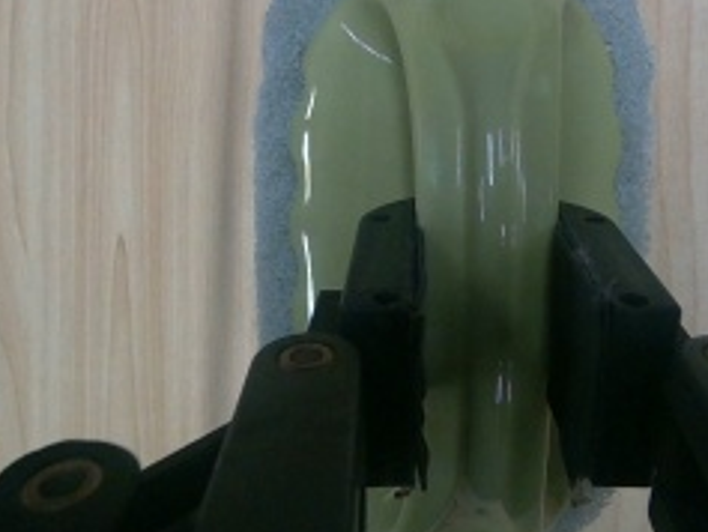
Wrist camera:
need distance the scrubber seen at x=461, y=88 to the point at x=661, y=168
93 mm
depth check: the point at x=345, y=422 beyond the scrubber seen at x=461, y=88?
No
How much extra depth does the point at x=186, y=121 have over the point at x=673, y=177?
64 mm
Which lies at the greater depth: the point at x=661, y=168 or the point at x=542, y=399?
The point at x=661, y=168
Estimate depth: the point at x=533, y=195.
91 mm
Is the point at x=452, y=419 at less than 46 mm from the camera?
No
